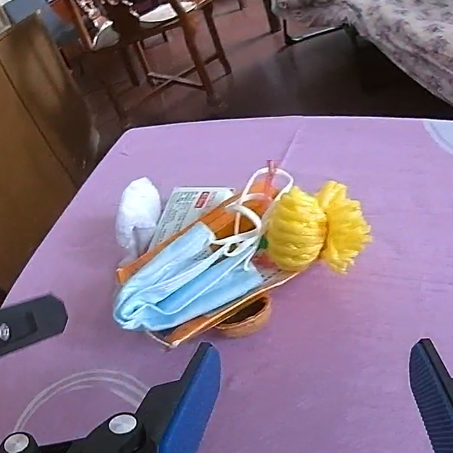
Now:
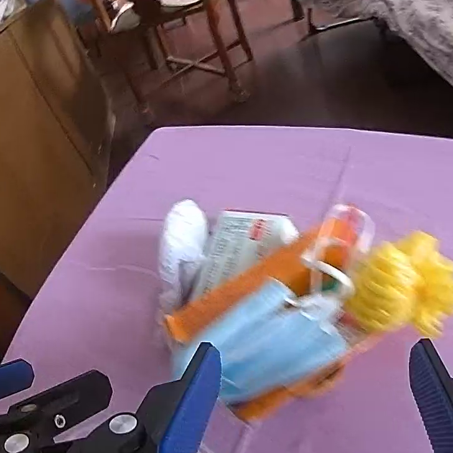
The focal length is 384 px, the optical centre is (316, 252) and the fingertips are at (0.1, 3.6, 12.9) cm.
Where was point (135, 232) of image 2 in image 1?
[103, 215]
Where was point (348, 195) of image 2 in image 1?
[290, 170]
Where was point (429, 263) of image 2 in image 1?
[334, 203]
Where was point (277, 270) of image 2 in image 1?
[207, 221]
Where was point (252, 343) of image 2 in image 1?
[181, 280]
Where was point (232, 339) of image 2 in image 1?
[162, 274]
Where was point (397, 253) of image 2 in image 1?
[305, 196]
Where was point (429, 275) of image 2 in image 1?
[332, 212]
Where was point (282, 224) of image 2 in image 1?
[224, 193]
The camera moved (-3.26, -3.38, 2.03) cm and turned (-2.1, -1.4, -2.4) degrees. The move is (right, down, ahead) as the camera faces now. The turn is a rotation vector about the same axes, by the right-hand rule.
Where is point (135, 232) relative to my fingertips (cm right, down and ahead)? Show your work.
In image 1: (103, 215)
Lens distortion: too large to triangulate
Depth by eye ~ 28.2 cm
Right of the camera ~ -14.4 cm
Down from the camera ~ -1.6 cm
Offset = (right, down, depth) - fingertips = (-14.4, -1.6, 28.2) - (0.1, 3.6, 12.9) = (-14.5, -5.2, 15.3) cm
Is that point where the fingertips would close? no
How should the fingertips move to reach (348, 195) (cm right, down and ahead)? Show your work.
In image 1: (290, 170)
Lens distortion: small
With the camera's turn undone = (290, 170) rotated by (2.1, 1.4, 2.4) degrees = (303, 154)
Disparity in x = 303 - 348 = -45 px
Pixels from centre = 303 - 316 = -13 px
Depth = (focal length * move right - pixels from centre * move ahead) / disparity = (384 * (-3.26) - (-13) * 2.03) / (-45) = (-1251.84 - (-26.39)) / (-45) = -1225.45 / (-45) = 27.2 cm
Right of the camera = (x - centre x) * depth / focal length = (348 - 316) * 27.2 / 384 = 2.3 cm
Down from the camera = (y - centre y) * depth / focal length = (195 - 252) * 27.2 / 384 = -4.0 cm
Offset = (right, down, depth) - fingertips = (2.3, -4.0, 27.2) - (0.1, 3.6, 12.9) = (2.2, -7.6, 14.3) cm
Is that point where the fingertips would close? no
